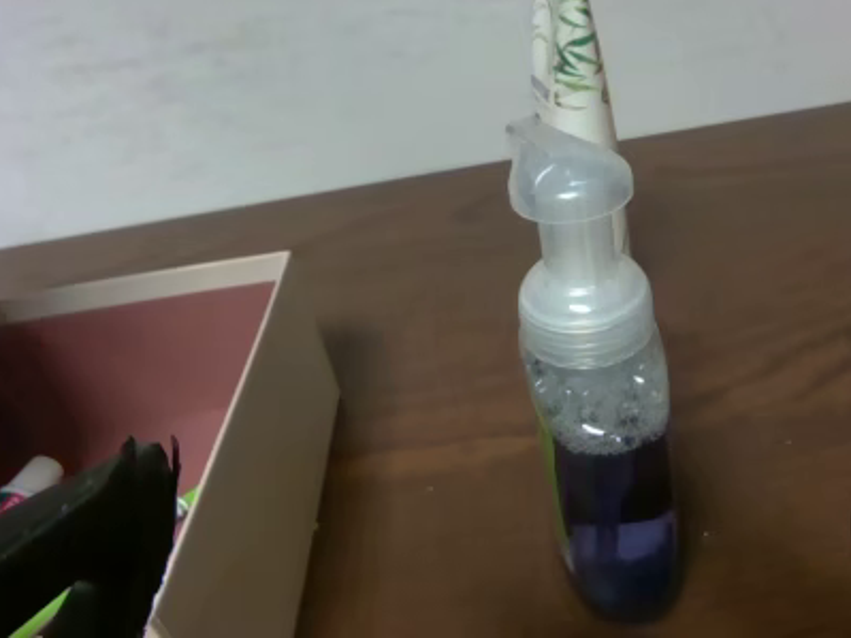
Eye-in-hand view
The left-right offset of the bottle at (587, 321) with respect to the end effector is 2.0cm to the right.
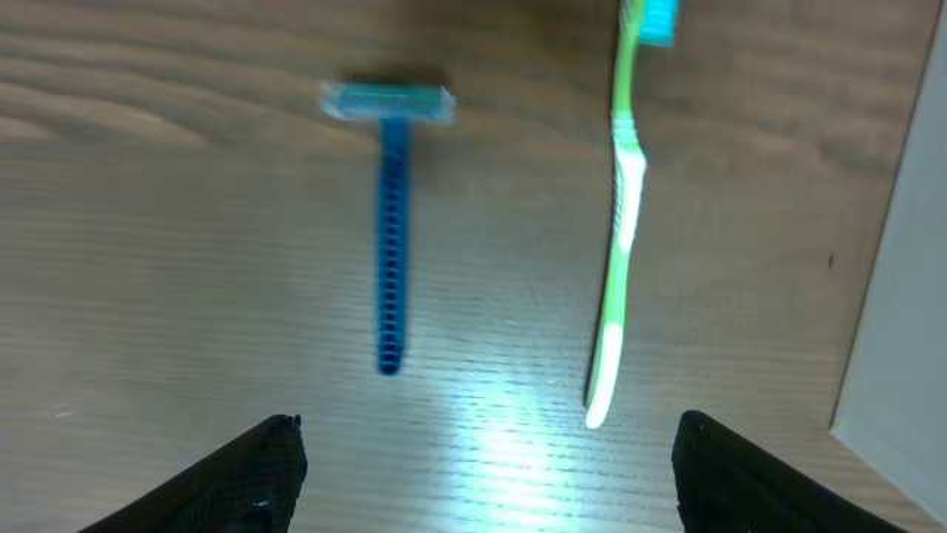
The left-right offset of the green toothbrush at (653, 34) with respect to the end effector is 6.4cm to the right.
